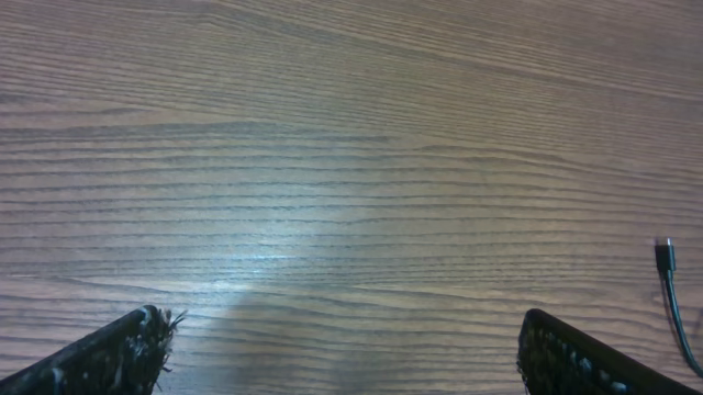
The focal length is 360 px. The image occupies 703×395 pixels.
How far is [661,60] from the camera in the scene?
1.294 ft

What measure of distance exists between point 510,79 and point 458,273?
0.640ft

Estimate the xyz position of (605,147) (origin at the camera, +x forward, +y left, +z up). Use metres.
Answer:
(0.343, -0.251, 0.047)

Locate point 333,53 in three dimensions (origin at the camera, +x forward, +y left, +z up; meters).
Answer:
(0.303, 0.013, 0.122)

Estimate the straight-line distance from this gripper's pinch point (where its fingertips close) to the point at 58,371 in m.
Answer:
0.060

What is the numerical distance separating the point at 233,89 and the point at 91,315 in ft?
0.591

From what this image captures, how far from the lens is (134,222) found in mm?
236

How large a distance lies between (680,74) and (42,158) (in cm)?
60.6

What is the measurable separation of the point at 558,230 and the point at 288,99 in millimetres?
255

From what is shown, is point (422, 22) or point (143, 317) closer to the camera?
point (143, 317)

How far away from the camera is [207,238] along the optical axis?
0.798 ft

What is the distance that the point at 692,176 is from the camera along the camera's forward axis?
35.8cm

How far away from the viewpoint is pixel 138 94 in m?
0.258

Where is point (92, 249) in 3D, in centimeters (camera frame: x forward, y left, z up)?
(22.6, 16.4, -3.4)

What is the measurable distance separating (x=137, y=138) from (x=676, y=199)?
1.579 feet

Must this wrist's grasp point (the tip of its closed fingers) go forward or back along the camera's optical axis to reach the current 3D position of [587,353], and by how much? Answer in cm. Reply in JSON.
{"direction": "back", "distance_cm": 2.5}

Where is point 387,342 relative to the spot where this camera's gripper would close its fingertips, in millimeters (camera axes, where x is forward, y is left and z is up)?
(157, -28, -69)

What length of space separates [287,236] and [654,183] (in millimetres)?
356

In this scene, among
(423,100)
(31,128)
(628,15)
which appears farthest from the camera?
(628,15)

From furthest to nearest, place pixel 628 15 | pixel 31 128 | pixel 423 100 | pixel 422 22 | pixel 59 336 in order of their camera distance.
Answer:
pixel 628 15 → pixel 422 22 → pixel 423 100 → pixel 31 128 → pixel 59 336

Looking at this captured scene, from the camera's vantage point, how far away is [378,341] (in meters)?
0.250

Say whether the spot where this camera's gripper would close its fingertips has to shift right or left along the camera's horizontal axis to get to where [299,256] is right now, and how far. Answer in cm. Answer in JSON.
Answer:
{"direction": "left", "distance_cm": 3.4}

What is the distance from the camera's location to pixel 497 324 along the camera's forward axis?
0.894 feet

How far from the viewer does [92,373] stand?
6.9cm

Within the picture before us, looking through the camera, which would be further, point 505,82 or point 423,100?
point 505,82

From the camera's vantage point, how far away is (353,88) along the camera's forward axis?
0.979ft

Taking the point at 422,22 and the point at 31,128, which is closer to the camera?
the point at 31,128
